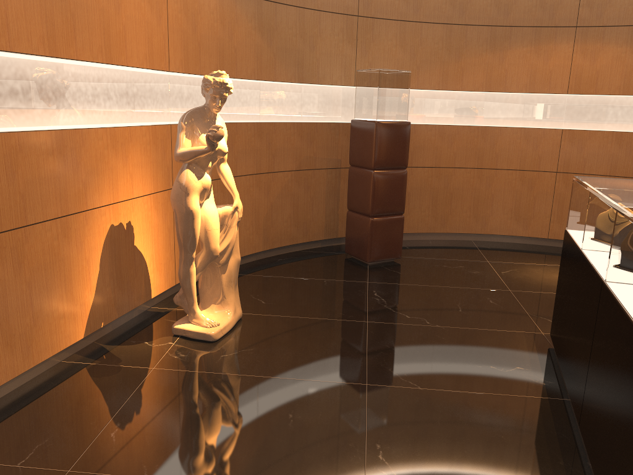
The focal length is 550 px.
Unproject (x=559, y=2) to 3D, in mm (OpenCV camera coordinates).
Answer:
(2777, -2685, 6259)

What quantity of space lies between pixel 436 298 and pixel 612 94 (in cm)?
348

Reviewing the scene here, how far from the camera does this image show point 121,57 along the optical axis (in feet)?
12.1

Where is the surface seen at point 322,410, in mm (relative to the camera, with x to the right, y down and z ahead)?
(32, 956, 3022)

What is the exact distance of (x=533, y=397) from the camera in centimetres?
324

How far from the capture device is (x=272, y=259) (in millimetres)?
5922

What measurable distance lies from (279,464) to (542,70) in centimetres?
569

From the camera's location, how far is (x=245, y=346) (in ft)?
12.5

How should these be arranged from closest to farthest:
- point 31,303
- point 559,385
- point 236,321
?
point 31,303 → point 559,385 → point 236,321

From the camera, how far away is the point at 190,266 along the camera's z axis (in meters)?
3.81

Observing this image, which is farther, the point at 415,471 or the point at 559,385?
the point at 559,385

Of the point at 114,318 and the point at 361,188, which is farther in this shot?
the point at 361,188

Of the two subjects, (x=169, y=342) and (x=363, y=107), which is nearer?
(x=169, y=342)

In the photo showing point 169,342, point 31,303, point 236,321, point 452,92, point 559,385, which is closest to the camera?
point 31,303

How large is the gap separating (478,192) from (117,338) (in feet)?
15.6

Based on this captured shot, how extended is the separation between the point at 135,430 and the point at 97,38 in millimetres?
2373

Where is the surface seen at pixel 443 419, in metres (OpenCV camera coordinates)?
(0.69, 0.99, 2.98)

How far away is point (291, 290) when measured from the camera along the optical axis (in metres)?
4.94

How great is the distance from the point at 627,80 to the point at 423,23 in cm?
238

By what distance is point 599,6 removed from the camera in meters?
6.15

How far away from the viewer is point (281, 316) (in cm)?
434

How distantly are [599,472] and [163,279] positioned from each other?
131 inches

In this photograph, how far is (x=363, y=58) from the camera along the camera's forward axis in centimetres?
616
